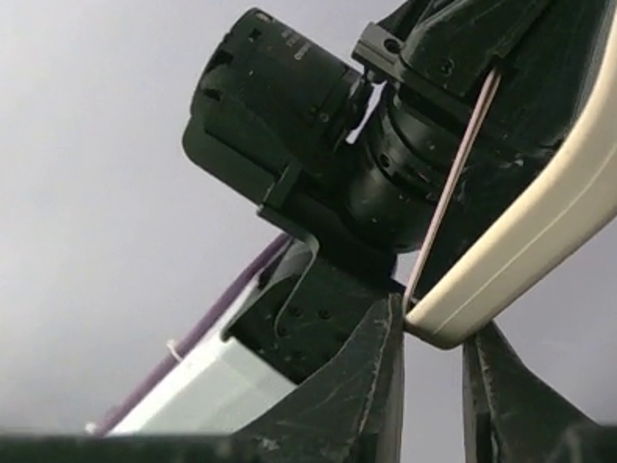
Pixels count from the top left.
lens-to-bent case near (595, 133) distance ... 8.2 centimetres.
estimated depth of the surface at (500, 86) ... 17.9 centimetres.
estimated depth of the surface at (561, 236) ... 9.0 centimetres.
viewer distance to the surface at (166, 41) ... 69.7 centimetres.
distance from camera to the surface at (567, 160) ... 8.5 centimetres.
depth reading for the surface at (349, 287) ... 29.8 centimetres.
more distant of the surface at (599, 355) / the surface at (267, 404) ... The surface at (599, 355).
